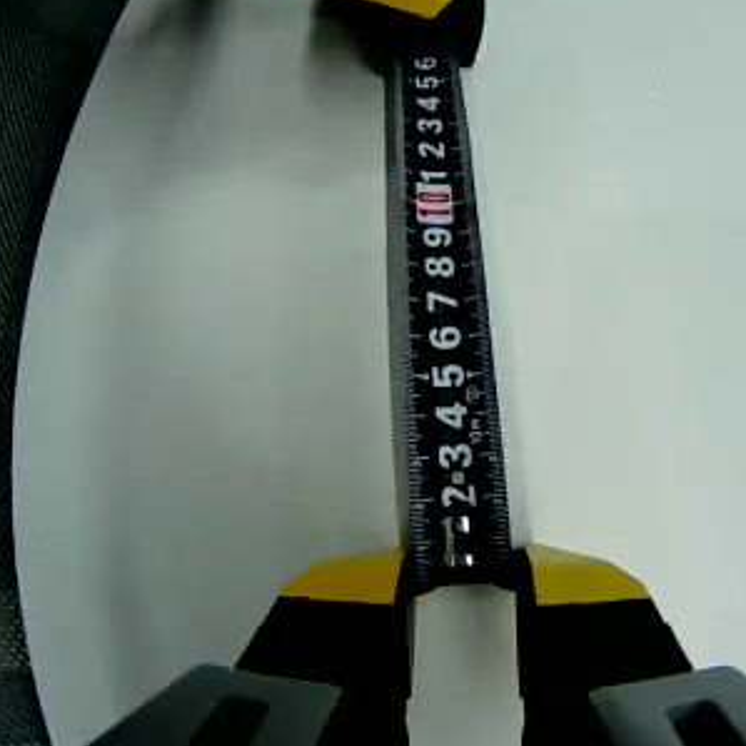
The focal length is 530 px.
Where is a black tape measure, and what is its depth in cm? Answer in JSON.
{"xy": [447, 412], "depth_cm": 12.4}
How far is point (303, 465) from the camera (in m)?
0.13
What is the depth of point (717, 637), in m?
0.11
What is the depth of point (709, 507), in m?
0.12
